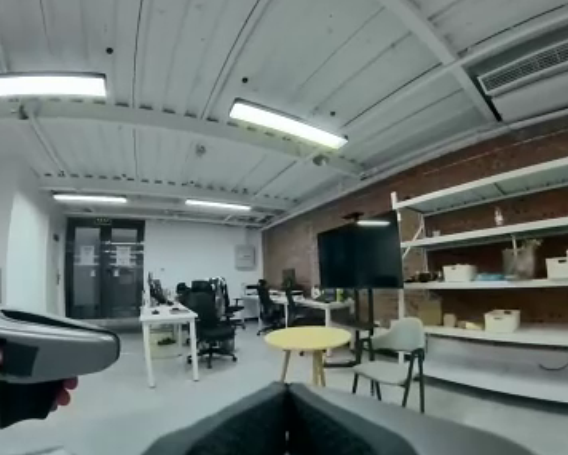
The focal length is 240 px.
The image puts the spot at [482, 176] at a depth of 7.1 feet.
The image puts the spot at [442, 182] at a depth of 8.5 feet.
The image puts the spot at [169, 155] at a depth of 10.9 feet.
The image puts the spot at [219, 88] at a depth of 7.2 feet.
